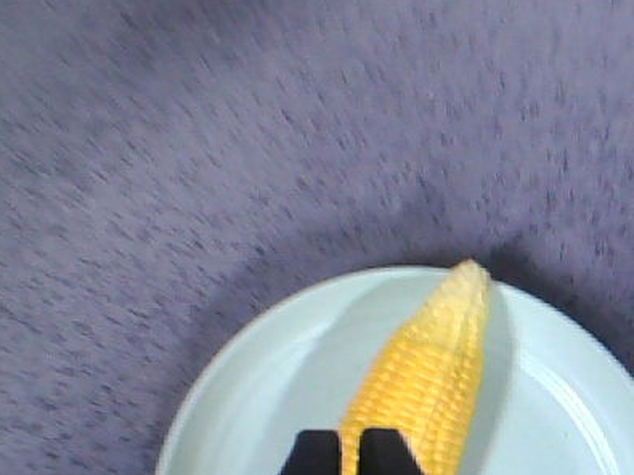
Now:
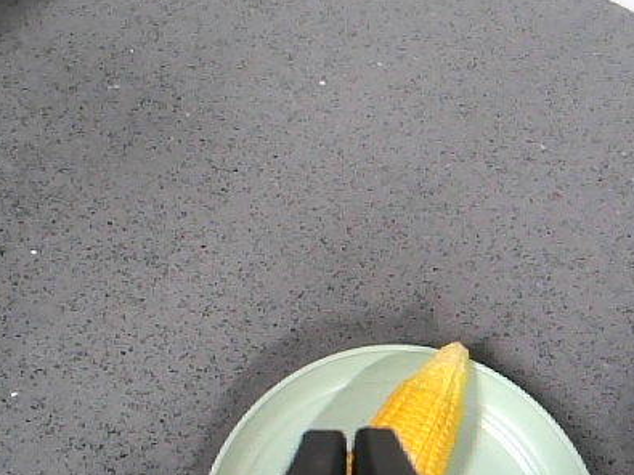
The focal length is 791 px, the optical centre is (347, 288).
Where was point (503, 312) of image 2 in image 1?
[542, 193]
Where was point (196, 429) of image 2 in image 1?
[148, 394]
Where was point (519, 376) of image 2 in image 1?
[566, 287]
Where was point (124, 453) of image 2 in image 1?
[65, 433]
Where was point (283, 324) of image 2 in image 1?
[245, 244]
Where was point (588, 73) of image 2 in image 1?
out of view
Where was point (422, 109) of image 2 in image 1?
out of view
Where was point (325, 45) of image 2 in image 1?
out of view
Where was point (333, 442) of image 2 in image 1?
on the gripper
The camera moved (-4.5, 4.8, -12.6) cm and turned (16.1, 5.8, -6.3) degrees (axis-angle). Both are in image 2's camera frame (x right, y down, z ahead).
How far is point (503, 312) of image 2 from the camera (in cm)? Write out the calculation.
Same point in image 1: (542, 193)
Lens distortion: small
Without the rotation = (542, 193) rotated by (-16.1, -5.8, 6.3) degrees = (457, 434)
Shift in y = 434 − 312 = 122 px
Pixels from centre = 434 − 288 = 146 px
Depth = (focal length × move down − pixels from centre × move ahead) ÷ shift = (791 × 4.8 − 146 × (-12.6)) ÷ 122 = (3796.8 − (-1839.6)) ÷ 122 = 5636.4 ÷ 122 = 46.2 cm
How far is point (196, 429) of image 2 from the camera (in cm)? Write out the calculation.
Same point in image 1: (148, 394)
Lens distortion: small
Without the rotation = (148, 394) rotated by (-16.1, -5.8, 6.3) degrees = (15, 613)
Shift in y = 613 − 429 = 184 px
Pixels from centre = 613 − 288 = 325 px
Depth = (focal length × move down − pixels from centre × move ahead) ÷ shift = (791 × 4.8 − 325 × (-12.6)) ÷ 184 = (3796.8 − (-4095)) ÷ 184 = 7891.8 ÷ 184 = 42.9 cm
